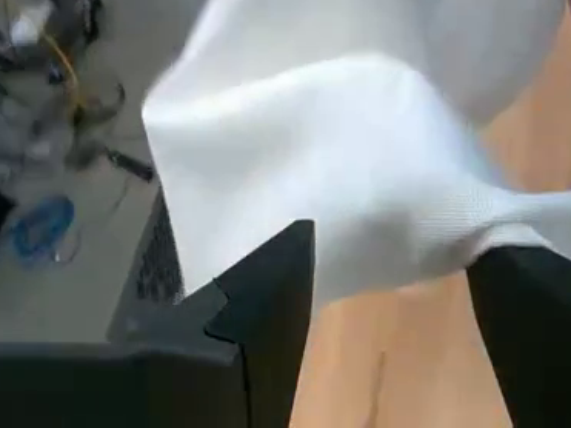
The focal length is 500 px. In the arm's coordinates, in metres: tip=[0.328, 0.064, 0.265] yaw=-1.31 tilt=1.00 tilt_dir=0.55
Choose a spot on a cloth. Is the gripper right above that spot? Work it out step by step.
Cloth: at (377, 26)
Where the gripper would land: (544, 403)
Gap right in the picture ≈ -0.007 m
Gap up in the picture ≈ 0.088 m
Picture right, in the arm's axes = (cos(yaw), sin(yaw)) = (cos(-1.31), sin(-1.31)) = (0.258, -0.966)
Picture up, in the arm's axes = (-sin(yaw), cos(yaw)) = (0.966, 0.258)
Move = gap right * picture right + gap up * picture up = -0.007 * (0.258, -0.966) + 0.088 * (0.966, 0.258) = (0.083, 0.029) m
New position = tip + move = (0.328, 0.064) + (0.083, 0.029) = (0.411, 0.093) m
Distance to move = sqrt(0.083^2 + 0.029^2) = 0.088 m
Lined up (within 0.02 m)? 0.088 >= 0.02, so no
